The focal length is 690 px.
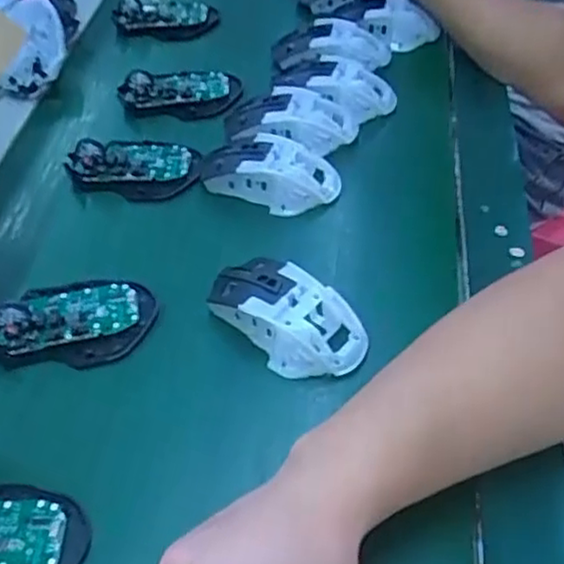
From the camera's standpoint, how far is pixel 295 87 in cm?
60.8

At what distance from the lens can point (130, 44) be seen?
74.5cm

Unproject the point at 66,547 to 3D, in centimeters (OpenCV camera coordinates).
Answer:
(-11.8, 14.5, 37.7)

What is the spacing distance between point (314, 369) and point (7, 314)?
0.212 metres

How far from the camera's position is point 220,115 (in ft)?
2.111

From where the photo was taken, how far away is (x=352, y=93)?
0.618 metres

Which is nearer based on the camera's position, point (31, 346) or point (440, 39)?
point (31, 346)

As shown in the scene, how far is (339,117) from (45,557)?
1.347 ft

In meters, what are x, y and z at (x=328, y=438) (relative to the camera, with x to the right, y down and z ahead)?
(0.024, 0.079, 0.351)

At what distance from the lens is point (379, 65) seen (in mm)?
658

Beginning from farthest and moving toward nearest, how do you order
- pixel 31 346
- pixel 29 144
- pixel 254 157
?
pixel 29 144, pixel 254 157, pixel 31 346

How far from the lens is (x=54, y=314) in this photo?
0.482 metres

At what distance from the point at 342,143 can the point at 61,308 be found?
0.898 ft

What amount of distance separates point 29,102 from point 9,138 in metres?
0.057

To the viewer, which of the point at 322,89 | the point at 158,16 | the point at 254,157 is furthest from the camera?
the point at 158,16

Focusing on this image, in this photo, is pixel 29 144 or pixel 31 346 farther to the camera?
pixel 29 144

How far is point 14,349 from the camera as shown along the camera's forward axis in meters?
0.464

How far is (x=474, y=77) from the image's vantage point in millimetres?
668

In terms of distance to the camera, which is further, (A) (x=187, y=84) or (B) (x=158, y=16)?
(B) (x=158, y=16)

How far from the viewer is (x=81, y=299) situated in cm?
49.2

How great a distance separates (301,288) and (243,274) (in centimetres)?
4.9

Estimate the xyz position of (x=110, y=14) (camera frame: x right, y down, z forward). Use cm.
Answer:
(-19.0, -29.6, 75.6)

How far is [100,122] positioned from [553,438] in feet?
1.607
